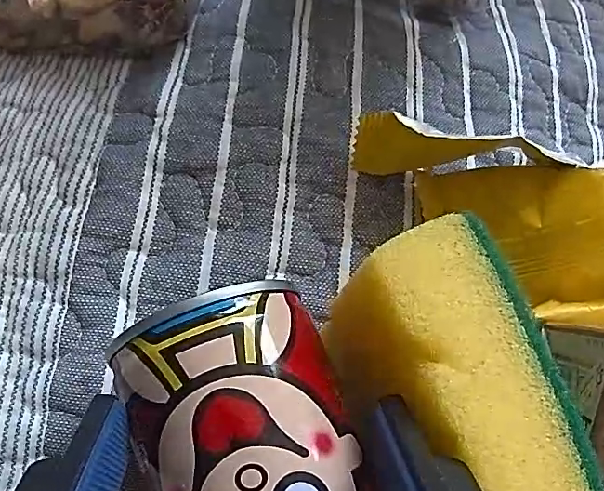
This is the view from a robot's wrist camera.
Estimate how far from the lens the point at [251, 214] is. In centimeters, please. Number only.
17.4
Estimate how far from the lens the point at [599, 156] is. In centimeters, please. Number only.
20.6
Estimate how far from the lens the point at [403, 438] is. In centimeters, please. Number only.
9.7
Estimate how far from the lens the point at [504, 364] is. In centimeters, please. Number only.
10.1
